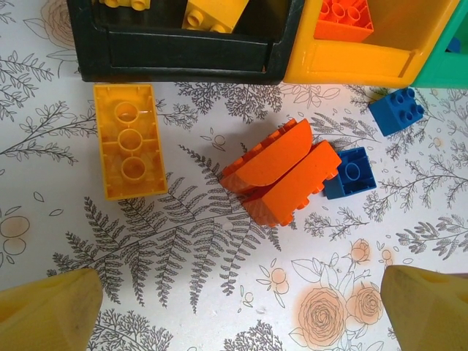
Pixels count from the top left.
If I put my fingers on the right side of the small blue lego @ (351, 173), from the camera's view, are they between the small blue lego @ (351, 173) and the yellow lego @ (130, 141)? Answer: no
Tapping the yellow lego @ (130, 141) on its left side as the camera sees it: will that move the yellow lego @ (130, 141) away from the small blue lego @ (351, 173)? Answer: no
